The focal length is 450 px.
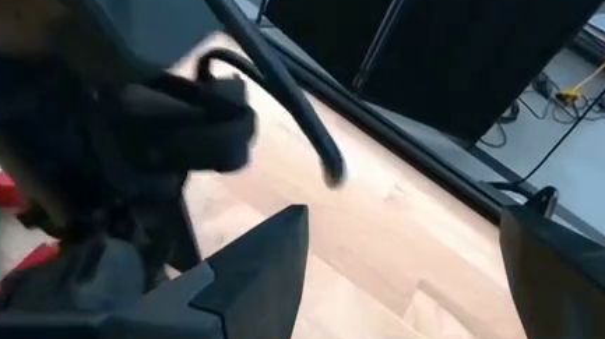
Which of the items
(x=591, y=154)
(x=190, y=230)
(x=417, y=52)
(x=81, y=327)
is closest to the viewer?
(x=81, y=327)

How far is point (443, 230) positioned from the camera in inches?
17.64

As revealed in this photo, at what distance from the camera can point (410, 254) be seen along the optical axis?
1.383 ft

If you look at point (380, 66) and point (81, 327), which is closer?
point (81, 327)

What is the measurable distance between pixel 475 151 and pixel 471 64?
435 millimetres

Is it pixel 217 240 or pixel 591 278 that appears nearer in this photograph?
pixel 591 278

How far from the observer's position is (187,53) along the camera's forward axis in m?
0.160

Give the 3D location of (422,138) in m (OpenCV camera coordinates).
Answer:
(0.478, -0.122, 1.735)

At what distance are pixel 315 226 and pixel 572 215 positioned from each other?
1755 millimetres

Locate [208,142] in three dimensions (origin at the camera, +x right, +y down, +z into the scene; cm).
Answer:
(-4.2, -1.3, 21.4)

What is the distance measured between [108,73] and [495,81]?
1.583m

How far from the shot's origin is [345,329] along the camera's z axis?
1.200 feet

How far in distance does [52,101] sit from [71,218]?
0.055 m

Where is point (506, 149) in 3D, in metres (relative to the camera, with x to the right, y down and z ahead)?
(0.899, -0.085, 1.883)

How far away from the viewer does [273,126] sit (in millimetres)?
468

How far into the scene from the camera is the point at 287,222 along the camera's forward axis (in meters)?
0.093

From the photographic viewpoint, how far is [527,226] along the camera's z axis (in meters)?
0.085

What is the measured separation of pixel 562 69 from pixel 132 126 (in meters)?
2.824

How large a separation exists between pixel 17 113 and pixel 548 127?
230.8 centimetres

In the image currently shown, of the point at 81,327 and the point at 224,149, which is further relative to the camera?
the point at 224,149

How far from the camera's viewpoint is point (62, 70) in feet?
0.637

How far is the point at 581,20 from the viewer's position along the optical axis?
4.101 feet

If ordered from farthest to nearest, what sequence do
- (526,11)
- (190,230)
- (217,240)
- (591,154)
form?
(591,154), (526,11), (217,240), (190,230)
